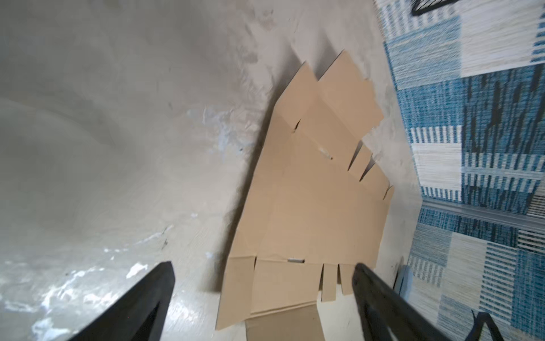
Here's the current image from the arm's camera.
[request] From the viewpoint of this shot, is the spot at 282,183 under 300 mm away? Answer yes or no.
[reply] yes
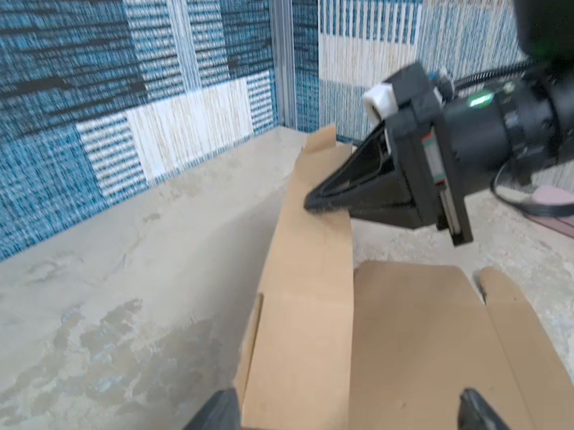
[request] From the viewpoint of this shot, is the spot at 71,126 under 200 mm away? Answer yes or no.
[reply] no
